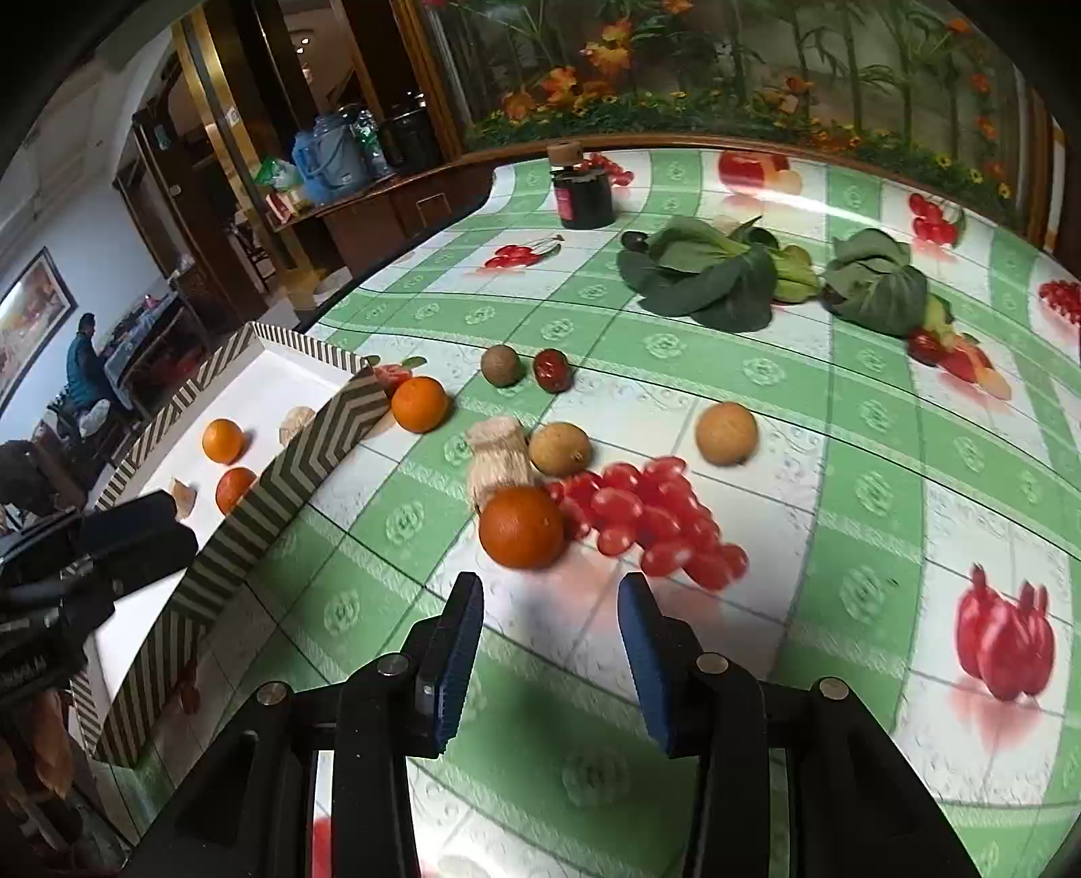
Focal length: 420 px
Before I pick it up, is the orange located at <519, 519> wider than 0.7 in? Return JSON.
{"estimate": true}
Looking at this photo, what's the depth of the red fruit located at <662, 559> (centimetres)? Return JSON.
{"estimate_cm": 15.2}
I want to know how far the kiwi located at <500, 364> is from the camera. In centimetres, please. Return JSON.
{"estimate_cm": 21.8}
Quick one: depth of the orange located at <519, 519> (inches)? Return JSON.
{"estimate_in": 5.7}
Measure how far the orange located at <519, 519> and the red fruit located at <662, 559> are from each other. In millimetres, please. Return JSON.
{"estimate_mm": 56}
